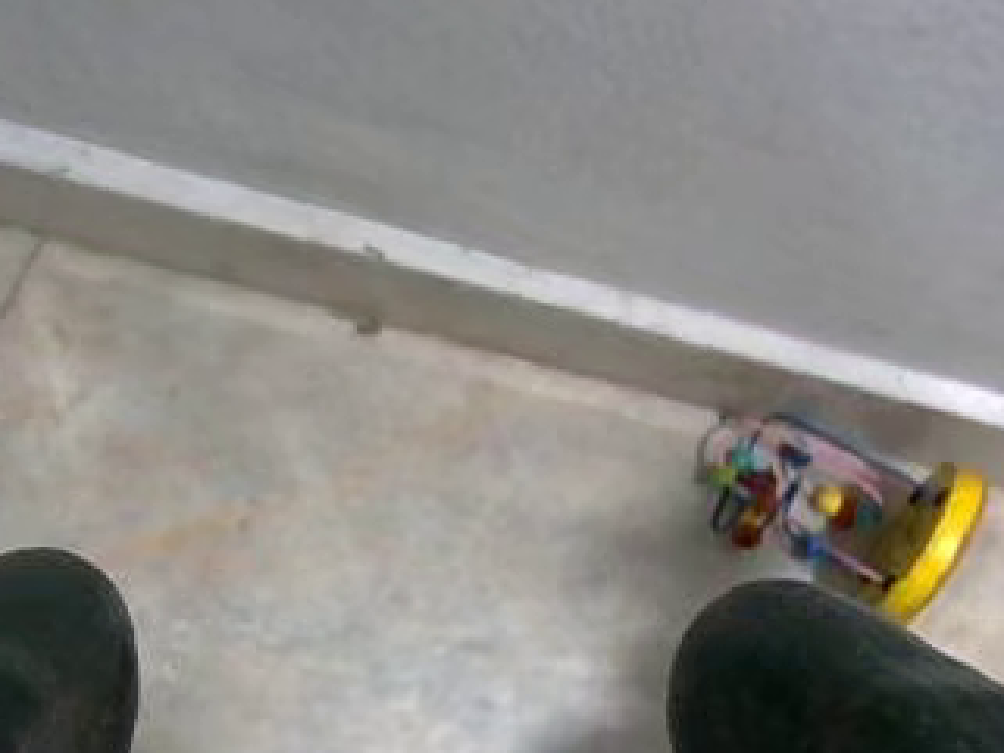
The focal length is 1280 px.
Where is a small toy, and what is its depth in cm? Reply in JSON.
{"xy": [880, 532], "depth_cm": 65.6}
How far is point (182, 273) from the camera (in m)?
0.666
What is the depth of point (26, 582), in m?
0.096
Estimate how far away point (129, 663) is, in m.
0.105
